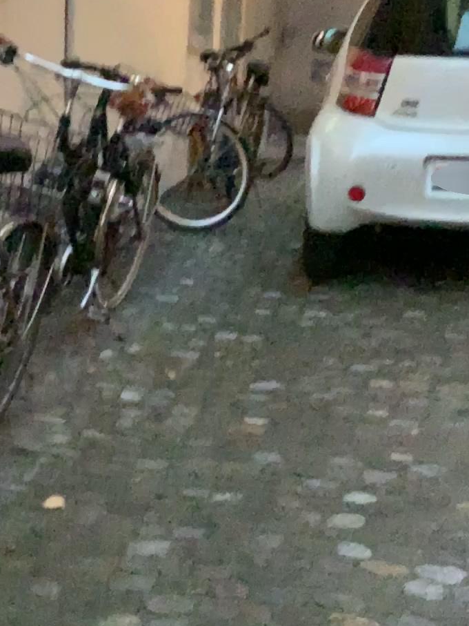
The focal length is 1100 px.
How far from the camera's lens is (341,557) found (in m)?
2.58

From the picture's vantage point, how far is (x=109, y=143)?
4416 mm

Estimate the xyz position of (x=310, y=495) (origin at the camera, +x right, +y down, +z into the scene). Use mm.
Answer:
(203, 484, 2913)

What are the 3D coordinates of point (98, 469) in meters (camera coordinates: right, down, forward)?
(-0.38, 0.44, 3.03)

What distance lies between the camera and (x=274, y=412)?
11.6 ft

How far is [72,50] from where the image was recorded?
4.89m

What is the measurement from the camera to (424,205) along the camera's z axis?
16.2 ft

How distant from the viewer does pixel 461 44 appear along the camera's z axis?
5109 mm

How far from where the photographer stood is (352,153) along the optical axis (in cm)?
499

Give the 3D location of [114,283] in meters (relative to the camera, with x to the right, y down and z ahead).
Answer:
(-0.51, -0.13, 4.66)

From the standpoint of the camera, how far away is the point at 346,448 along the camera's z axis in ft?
10.6

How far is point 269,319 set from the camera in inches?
183
